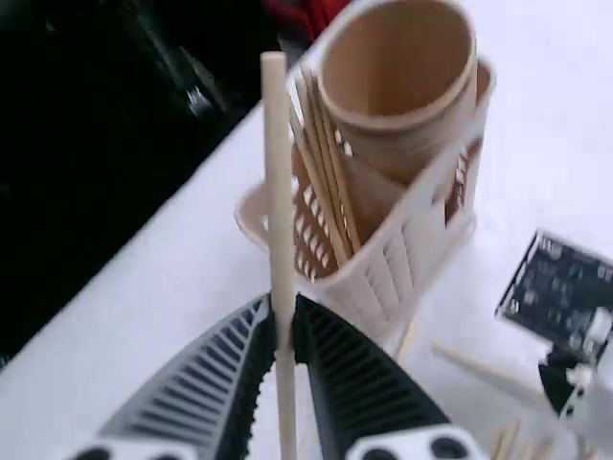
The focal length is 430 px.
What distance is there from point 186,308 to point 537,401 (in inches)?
11.71

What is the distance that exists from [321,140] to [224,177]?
0.23 metres

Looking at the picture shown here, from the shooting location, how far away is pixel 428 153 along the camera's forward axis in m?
0.22

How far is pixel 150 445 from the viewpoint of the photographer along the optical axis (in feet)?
0.25

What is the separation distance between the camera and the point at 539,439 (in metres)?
0.29

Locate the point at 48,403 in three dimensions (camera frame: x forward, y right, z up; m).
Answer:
(0.415, -0.248, -0.165)

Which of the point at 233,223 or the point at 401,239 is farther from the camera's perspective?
the point at 233,223

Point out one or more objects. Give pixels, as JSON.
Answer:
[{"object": "single wooden chopstick", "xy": [276, 172]}]

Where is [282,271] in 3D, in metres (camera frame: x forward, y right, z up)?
(0.117, -0.007, -0.011)

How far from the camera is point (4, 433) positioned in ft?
1.37

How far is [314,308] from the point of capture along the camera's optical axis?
122 millimetres

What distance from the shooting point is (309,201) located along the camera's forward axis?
0.29 m

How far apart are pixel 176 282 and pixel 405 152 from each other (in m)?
0.29

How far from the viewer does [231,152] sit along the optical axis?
1.539 ft

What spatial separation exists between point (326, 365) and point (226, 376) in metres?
0.02

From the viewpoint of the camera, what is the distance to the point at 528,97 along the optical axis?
380 millimetres

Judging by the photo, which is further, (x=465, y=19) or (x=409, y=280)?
(x=409, y=280)
